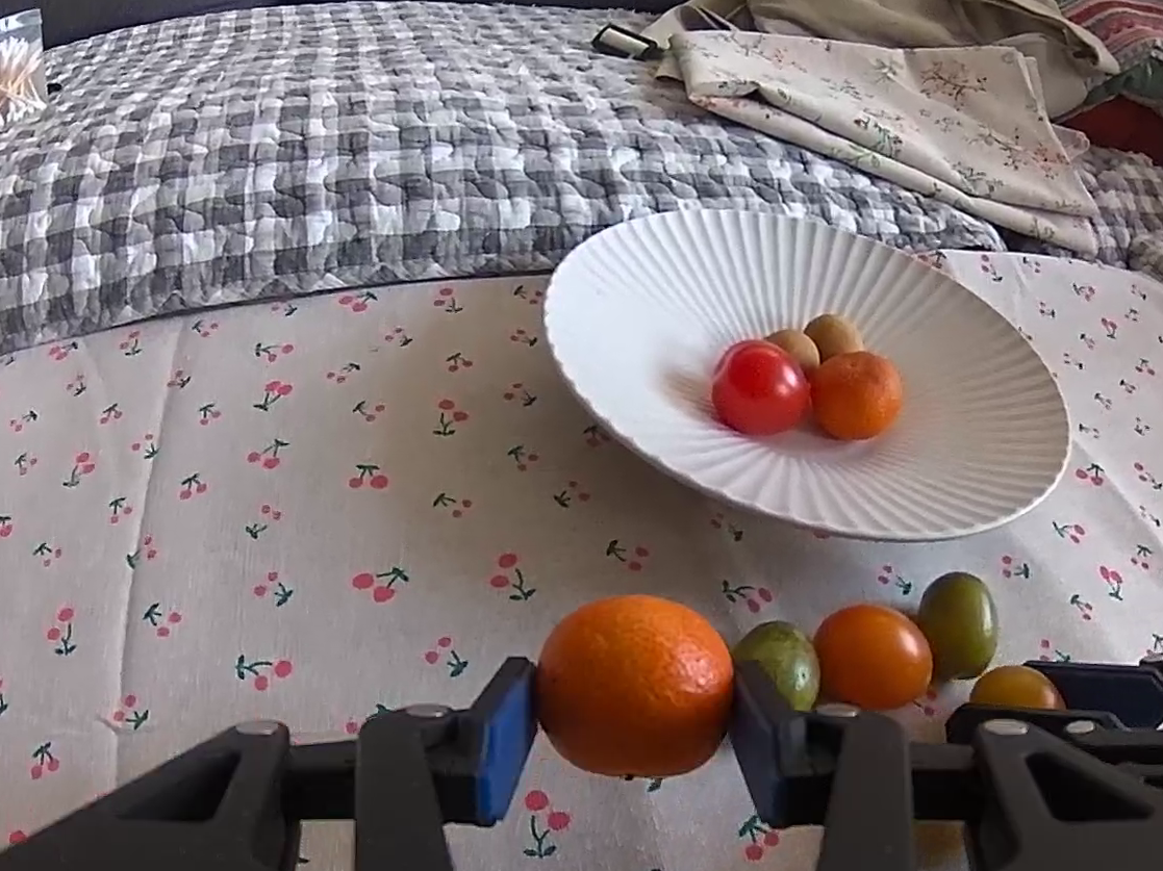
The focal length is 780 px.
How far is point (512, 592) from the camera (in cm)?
23.9
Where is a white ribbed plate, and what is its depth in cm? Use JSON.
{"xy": [653, 299], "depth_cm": 32.3}
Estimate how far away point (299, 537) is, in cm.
24.4
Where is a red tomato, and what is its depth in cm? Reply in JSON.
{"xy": [762, 392], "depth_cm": 28.2}
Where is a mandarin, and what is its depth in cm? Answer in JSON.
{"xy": [635, 674], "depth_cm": 13.0}
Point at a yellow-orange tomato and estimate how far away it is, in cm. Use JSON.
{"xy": [873, 650], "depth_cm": 21.0}
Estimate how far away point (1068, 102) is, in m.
0.553
